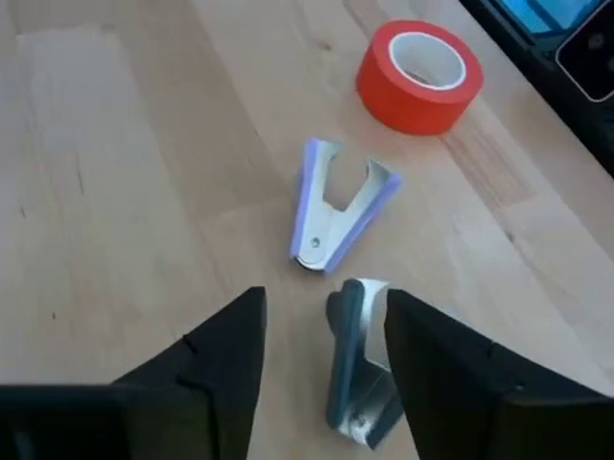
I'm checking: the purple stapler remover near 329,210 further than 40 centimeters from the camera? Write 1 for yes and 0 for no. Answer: 0
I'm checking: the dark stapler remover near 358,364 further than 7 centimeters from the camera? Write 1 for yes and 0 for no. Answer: 1
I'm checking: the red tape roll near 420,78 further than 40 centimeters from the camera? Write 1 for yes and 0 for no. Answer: 0
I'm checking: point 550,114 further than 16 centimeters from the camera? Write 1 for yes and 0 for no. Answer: 1
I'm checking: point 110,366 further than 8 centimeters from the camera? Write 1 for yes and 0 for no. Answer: 1
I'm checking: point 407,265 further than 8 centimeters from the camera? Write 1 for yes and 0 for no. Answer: 1
